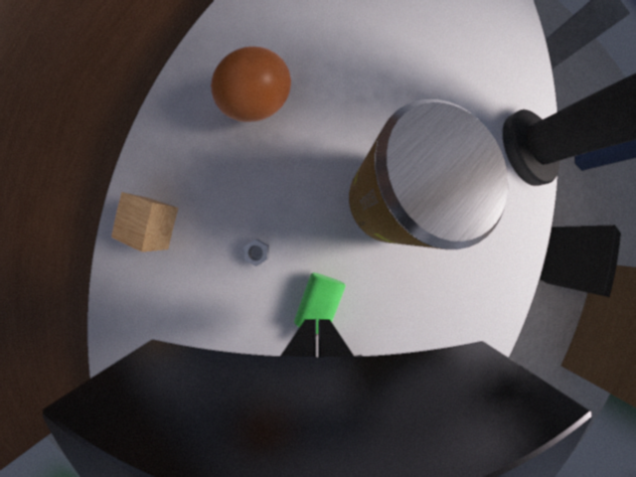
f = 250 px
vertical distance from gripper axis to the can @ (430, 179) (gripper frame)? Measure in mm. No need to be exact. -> Seen from the wrist camera, the can @ (430, 179) sits off the gripper axis vertically, at 84 millimeters up.
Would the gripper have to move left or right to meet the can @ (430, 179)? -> With respect to the fingers, the can @ (430, 179) is located on the right.
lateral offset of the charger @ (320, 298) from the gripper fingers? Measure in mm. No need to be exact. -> The TCP must translate sideways to align with the charger @ (320, 298), by 2 millimeters to the right.
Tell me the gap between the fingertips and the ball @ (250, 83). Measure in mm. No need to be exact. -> The Euclidean distance from the gripper fingertips to the ball @ (250, 83) is 172 millimeters.
